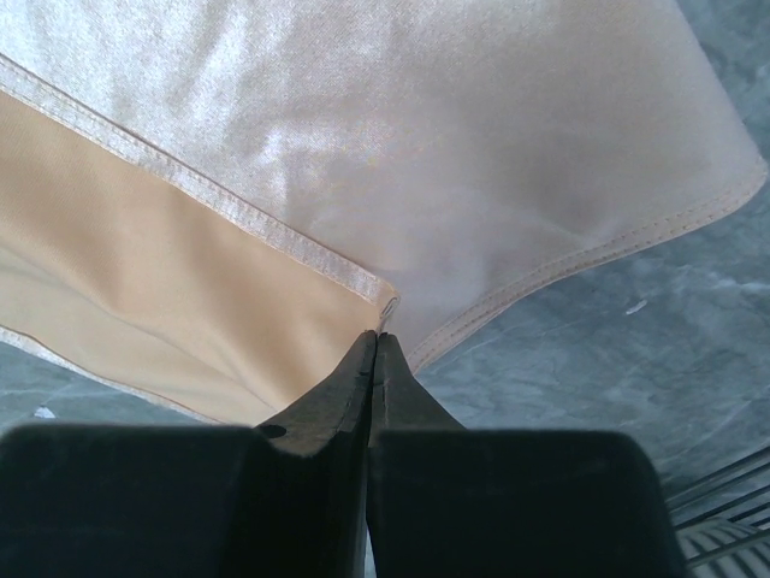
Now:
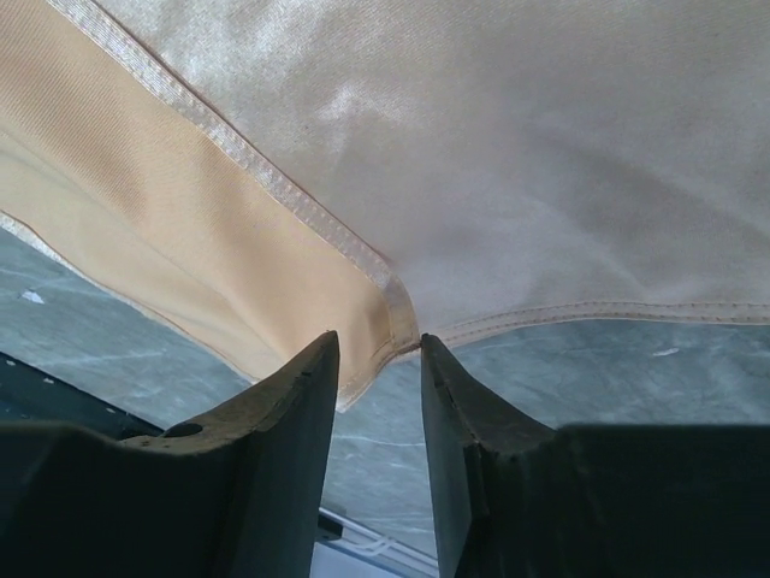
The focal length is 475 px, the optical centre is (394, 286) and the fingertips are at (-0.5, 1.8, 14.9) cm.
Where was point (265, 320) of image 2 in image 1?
[255, 367]
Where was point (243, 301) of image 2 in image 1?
[232, 352]
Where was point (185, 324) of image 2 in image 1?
[188, 400]
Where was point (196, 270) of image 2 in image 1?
[182, 335]
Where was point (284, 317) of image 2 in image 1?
[276, 355]
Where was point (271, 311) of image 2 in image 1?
[261, 353]
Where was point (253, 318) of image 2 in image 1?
[244, 367]
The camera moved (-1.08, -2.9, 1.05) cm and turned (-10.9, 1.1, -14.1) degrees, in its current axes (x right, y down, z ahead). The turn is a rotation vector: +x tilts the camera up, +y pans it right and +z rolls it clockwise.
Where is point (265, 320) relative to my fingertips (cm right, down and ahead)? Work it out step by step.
Same point in image 1: (255, 367)
Lens distortion: small
With the camera's turn undone = (255, 367) rotated by (10.9, -1.1, 14.1) degrees = (242, 240)
Disparity in y = 240 − 320 = -80 px
Pixels from centre = 240 − 286 = -46 px
Depth = (focal length × move down − pixels from centre × move ahead) ÷ disparity = (475 × (-2.9) − (-46) × 1.05) ÷ (-80) = (-1377.5 − (-48.3)) ÷ (-80) = -1329.2 ÷ (-80) = 16.6 cm
Right of the camera = (x − centre x) × depth ÷ focal length = (265 − 394) × 16.6 ÷ 475 = -4.5 cm
Down from the camera = (y − centre y) × depth ÷ focal length = (320 − 286) × 16.6 ÷ 475 = 1.2 cm
From the fingertips = (right, down, depth) − fingertips = (-4.5, 1.2, 16.6) − (-0.5, 1.8, 14.9) = (-4.0, -0.6, 1.7) cm
Is that point where the fingertips would close? no
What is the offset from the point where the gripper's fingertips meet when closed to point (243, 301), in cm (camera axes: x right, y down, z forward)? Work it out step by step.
Same point in image 1: (232, 352)
Lens distortion: small
With the camera's turn undone = (232, 352) rotated by (10.9, -1.1, 14.1) degrees = (222, 219)
Disparity in y = 219 − 301 = -82 px
Pixels from centre = 219 − 286 = -67 px
Depth = (focal length × move down − pixels from centre × move ahead) ÷ disparity = (475 × (-2.9) − (-67) × 1.05) ÷ (-82) = (-1377.5 − (-70.35)) ÷ (-82) = -1307.15 ÷ (-82) = 15.9 cm
Right of the camera = (x − centre x) × depth ÷ focal length = (243 − 394) × 15.9 ÷ 475 = -5.1 cm
Down from the camera = (y − centre y) × depth ÷ focal length = (301 − 286) × 15.9 ÷ 475 = 0.5 cm
From the fingertips = (right, down, depth) − fingertips = (-5.1, 0.5, 15.9) − (-0.5, 1.8, 14.9) = (-4.6, -1.3, 1.0) cm
Is that point where the fingertips would close? no
